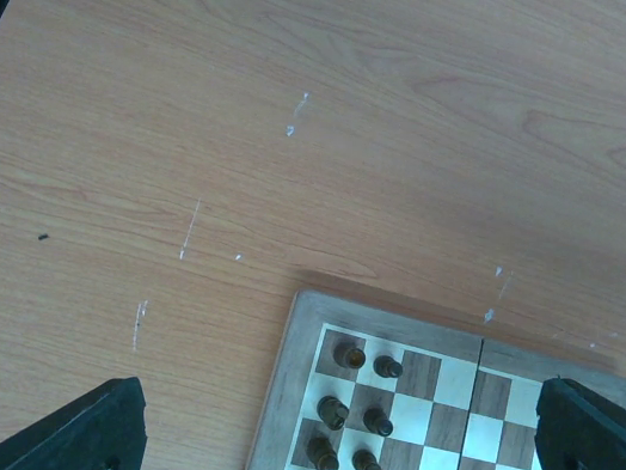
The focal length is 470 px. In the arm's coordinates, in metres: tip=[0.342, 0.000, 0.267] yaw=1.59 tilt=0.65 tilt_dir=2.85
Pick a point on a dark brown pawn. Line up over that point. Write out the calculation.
Dark brown pawn: at (375, 421)
Spot straight below the gripper: (262, 348)
Gap right in the image ≈ 0.071 m
Gap up in the image ≈ -0.045 m
Image right, in the arm's axes = (cos(yaw), sin(yaw)) = (cos(1.59), sin(1.59)) = (-0.019, 1.000)
Image up, in the arm's axes = (-sin(yaw), cos(yaw)) = (-1.000, -0.019)
Move = gap right * image right + gap up * image up = 0.071 * (-0.019, 1.000) + (-0.045) * (-1.000, -0.019) = (0.044, 0.072) m
Goal = tip + move = (0.342, 0.000) + (0.044, 0.072) = (0.386, 0.072) m
Distance to move = sqrt(0.044^2 + 0.072^2) = 0.084 m
Lined up already (within 0.02 m)? 0.084 >= 0.02, so no
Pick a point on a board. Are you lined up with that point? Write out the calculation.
Board: at (458, 461)
Spot straight below the gripper: (262, 348)
Gap right in the image ≈ 0.139 m
Gap up in the image ≈ -0.079 m
Image right, in the arm's axes = (cos(yaw), sin(yaw)) = (cos(1.59), sin(1.59)) = (-0.019, 1.000)
Image up, in the arm's axes = (-sin(yaw), cos(yaw)) = (-1.000, -0.019)
Move = gap right * image right + gap up * image up = 0.139 * (-0.019, 1.000) + (-0.079) * (-1.000, -0.019) = (0.076, 0.141) m
Goal = tip + move = (0.342, 0.000) + (0.076, 0.141) = (0.418, 0.141) m
Distance to move = sqrt(0.076^2 + 0.141^2) = 0.160 m
Lined up (within 0.02 m)? 0.160 >= 0.02, so no
